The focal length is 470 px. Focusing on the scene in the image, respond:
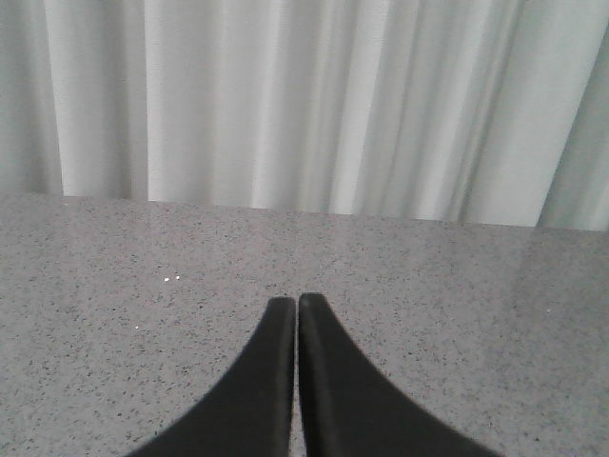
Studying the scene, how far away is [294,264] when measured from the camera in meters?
0.555

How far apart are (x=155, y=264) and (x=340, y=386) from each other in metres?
0.481

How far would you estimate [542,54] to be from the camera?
622 millimetres

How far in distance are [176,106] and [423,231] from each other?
37.8 cm

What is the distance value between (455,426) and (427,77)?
1.468 feet

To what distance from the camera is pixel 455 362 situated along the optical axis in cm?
43.3

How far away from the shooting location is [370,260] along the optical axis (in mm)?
577

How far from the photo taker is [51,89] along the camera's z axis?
1.970ft

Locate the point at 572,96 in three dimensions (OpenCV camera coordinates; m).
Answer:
(0.365, -0.146, 0.623)

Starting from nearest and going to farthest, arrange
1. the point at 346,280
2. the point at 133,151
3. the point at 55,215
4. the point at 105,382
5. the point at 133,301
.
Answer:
1. the point at 105,382
2. the point at 133,301
3. the point at 346,280
4. the point at 55,215
5. the point at 133,151

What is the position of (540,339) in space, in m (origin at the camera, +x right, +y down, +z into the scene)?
(0.245, 0.130, 0.474)

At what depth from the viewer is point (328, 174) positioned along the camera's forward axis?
695mm

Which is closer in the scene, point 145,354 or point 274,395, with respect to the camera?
point 274,395

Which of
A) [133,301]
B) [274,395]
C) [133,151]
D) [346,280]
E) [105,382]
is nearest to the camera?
[274,395]

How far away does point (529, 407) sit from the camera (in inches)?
15.46

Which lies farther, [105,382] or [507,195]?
[507,195]

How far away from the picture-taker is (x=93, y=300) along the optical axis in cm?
46.4

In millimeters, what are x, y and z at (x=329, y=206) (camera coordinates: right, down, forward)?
(54, -3, 703)

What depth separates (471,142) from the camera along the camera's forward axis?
2.239ft

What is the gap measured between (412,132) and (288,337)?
62.8 cm

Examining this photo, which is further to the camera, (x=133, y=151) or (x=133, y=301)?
(x=133, y=151)

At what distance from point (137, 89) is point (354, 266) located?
1.216 ft

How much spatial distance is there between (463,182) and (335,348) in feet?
2.224
